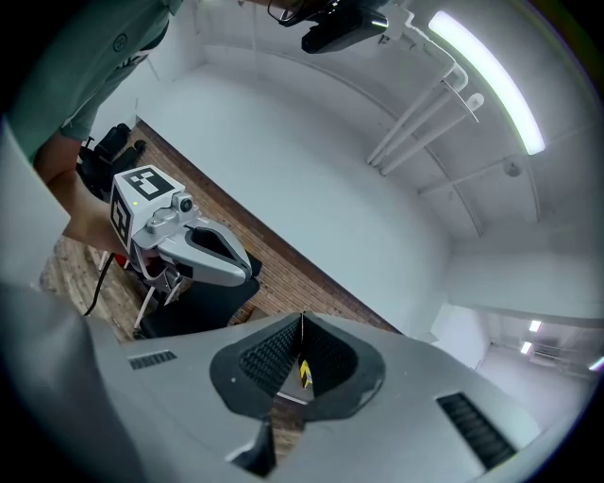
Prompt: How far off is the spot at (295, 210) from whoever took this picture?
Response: About 127 cm

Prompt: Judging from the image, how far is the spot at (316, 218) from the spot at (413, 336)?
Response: About 187 cm

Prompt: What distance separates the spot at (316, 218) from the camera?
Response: About 129 cm

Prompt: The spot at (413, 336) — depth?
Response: About 130 cm

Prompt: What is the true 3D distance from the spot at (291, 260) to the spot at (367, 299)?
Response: About 86 cm

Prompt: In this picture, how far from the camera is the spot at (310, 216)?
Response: About 128 cm

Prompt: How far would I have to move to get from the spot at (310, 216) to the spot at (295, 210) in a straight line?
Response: About 14 cm

